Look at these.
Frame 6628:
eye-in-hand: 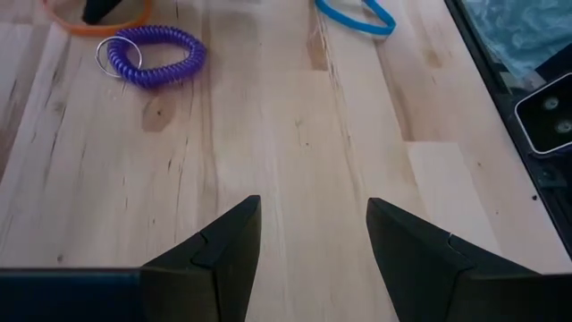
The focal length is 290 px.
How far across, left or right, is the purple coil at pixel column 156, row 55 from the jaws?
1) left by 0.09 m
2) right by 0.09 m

1)

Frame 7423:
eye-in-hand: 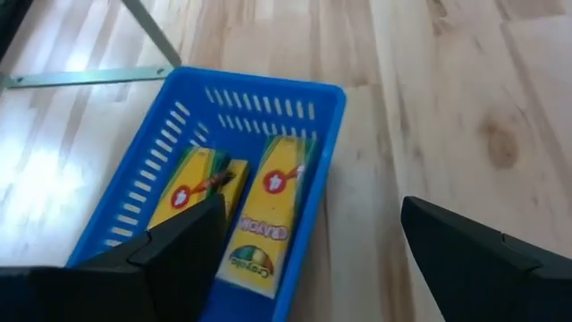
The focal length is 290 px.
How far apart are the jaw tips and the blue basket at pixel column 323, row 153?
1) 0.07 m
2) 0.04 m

2)

